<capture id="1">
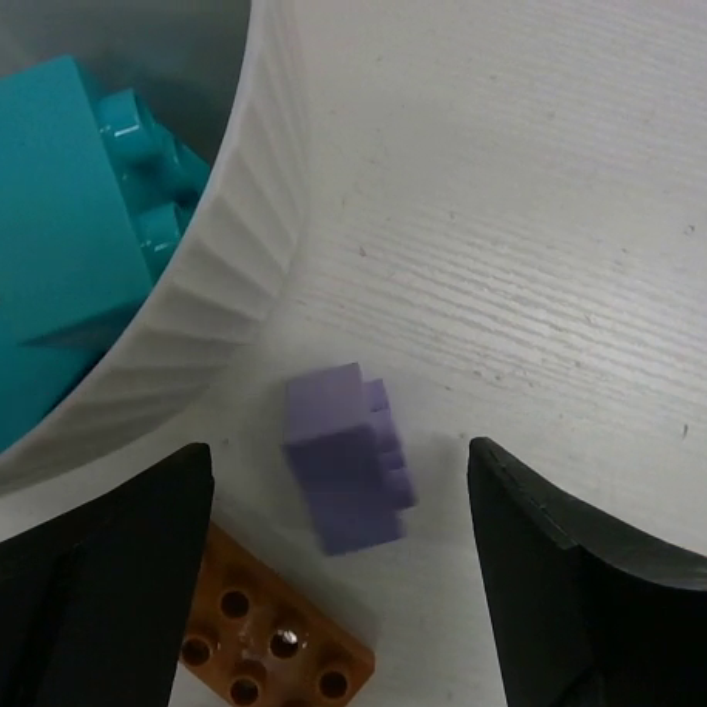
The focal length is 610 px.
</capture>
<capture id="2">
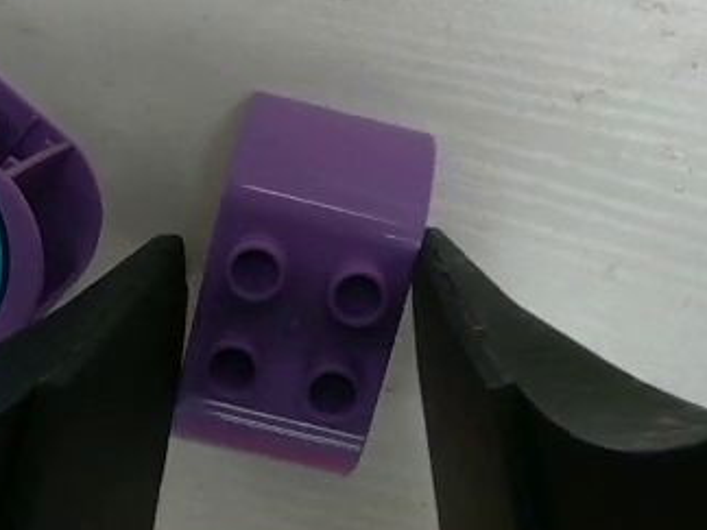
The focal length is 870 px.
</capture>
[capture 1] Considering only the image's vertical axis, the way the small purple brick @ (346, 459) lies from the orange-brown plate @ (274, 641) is up.
